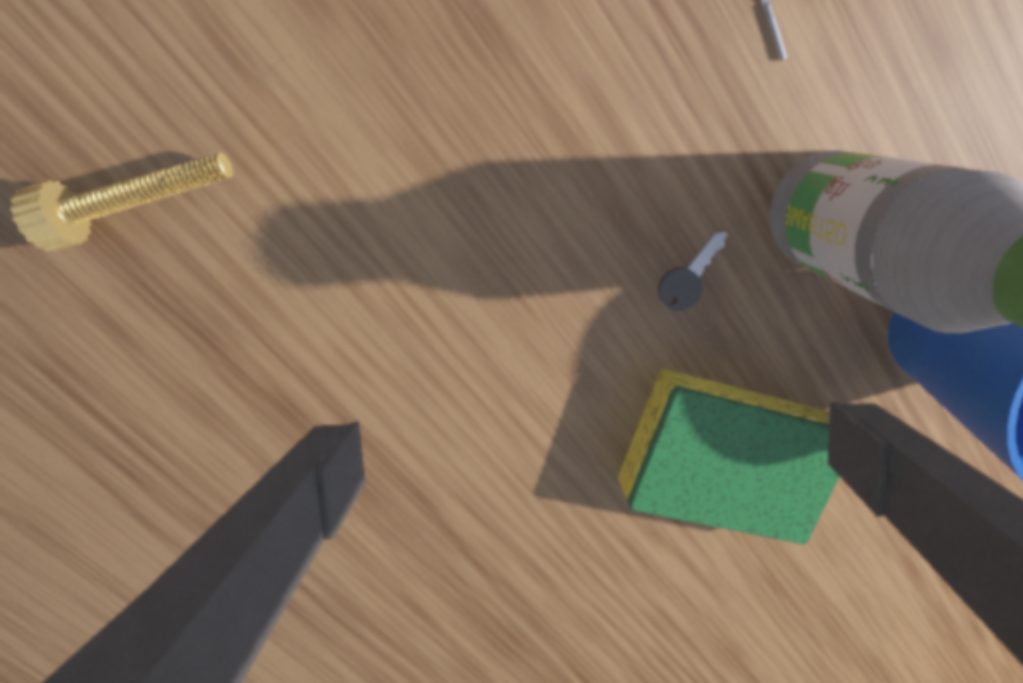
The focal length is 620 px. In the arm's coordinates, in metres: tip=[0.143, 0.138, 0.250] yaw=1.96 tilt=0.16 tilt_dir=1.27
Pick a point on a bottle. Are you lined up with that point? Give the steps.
Bottle: pixel (945, 245)
Where the gripper would land: (520, 242)
Offset right in the picture ≈ 0.120 m
Offset up in the picture ≈ 0.013 m
Picture right, in the arm's axes = (cos(yaw), sin(yaw)) = (cos(1.96), sin(1.96)) = (-0.379, 0.925)
Picture up, in the arm's axes = (-sin(yaw), cos(yaw)) = (-0.925, -0.379)
Move = offset right · picture right + offset up · picture up = 0.120 · (-0.379, 0.925) + 0.013 · (-0.925, -0.379) = (-0.058, 0.106) m
Target = tip + move = (0.143, 0.138) + (-0.058, 0.106) = (0.085, 0.244) m
Length of the move = √((-0.058)² + 0.106²) = 0.121 m
Lined up (within 0.02 m)? 0.121 ≥ 0.02, so no
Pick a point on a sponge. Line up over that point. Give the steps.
Sponge: pixel (730, 460)
Where the gripper would land: (520, 242)
Offset right in the picture ≈ 0.089 m
Offset up in the picture ≈ -0.101 m
Picture right, in the arm's axes = (cos(yaw), sin(yaw)) = (cos(1.96), sin(1.96)) = (-0.379, 0.925)
Picture up, in the arm's axes = (-sin(yaw), cos(yaw)) = (-0.925, -0.379)
Move = offset right · picture right + offset up · picture up = 0.089 · (-0.379, 0.925) + (-0.101) · (-0.925, -0.379) = (0.060, 0.121) m
Target = tip + move = (0.143, 0.138) + (0.060, 0.121) = (0.203, 0.259) m
Length of the move = √(0.060² + 0.121²) = 0.135 m
Lined up to begin with (within 0.02 m)? 0.135 ≥ 0.02, so no
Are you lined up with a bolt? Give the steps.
Bolt: pixel (70, 213)
Where the gripper would land: (520, 242)
Offset right in the picture ≈ -0.162 m
Offset up in the picture ≈ 0.024 m
Picture right, in the arm's axes = (cos(yaw), sin(yaw)) = (cos(1.96), sin(1.96)) = (-0.379, 0.925)
Picture up, in the arm's axes = (-sin(yaw), cos(yaw)) = (-0.925, -0.379)
Move = offset right · picture right + offset up · picture up = -0.162 · (-0.379, 0.925) + 0.024 · (-0.925, -0.379) = (0.039, -0.159) m
Target = tip + move = (0.143, 0.138) + (0.039, -0.159) = (0.182, -0.021) m
Length of the move = √(0.039² + (-0.159)²) = 0.164 m
Lined up (within 0.02 m)? 0.164 ≥ 0.02, so no
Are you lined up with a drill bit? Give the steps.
Drill bit: pixel (765, 0)
Where the gripper would land: (520, 242)
Offset right in the picture ≈ 0.103 m
Offset up in the picture ≈ 0.094 m
Picture right, in the arm's axes = (cos(yaw), sin(yaw)) = (cos(1.96), sin(1.96)) = (-0.379, 0.925)
Picture up, in the arm's axes = (-sin(yaw), cos(yaw)) = (-0.925, -0.379)
Move = offset right · picture right + offset up · picture up = 0.103 · (-0.379, 0.925) + 0.094 · (-0.925, -0.379) = (-0.126, 0.060) m
Target = tip + move = (0.143, 0.138) + (-0.126, 0.060) = (0.017, 0.198) m
Length of the move = √((-0.126)² + 0.060²) = 0.140 m
Lined up (within 0.02 m)? 0.140 ≥ 0.02, so no
